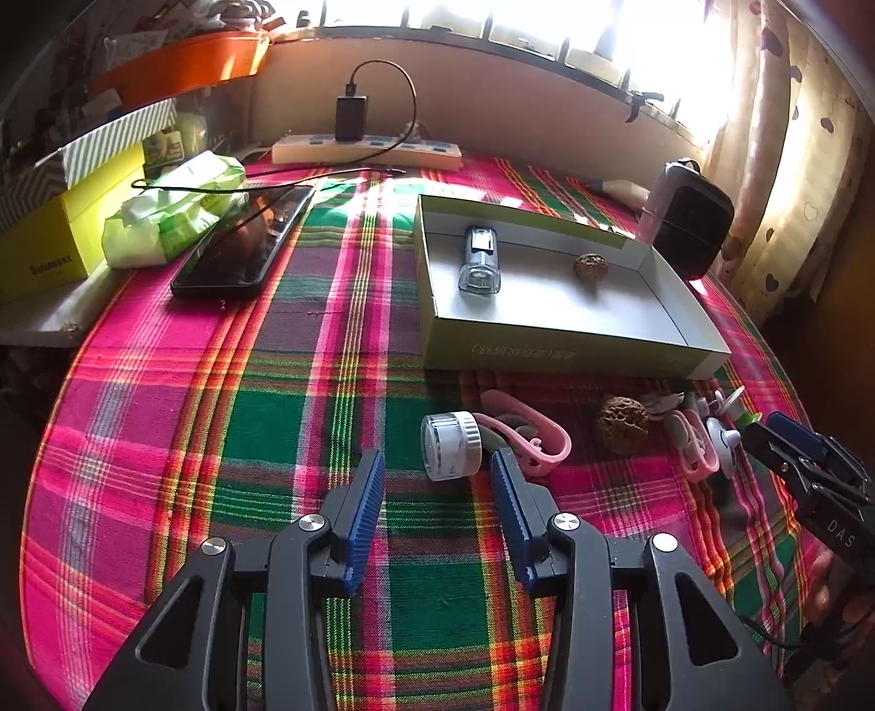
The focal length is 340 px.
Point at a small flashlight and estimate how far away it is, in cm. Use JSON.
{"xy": [478, 277], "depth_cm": 20.8}
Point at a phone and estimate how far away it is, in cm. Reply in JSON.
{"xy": [229, 265], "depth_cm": 18.9}
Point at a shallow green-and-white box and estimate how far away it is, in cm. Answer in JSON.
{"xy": [642, 324], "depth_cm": 24.1}
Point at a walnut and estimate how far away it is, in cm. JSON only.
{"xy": [621, 423], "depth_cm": 14.6}
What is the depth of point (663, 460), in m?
0.162
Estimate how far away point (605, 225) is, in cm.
38.2
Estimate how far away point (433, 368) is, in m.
0.174
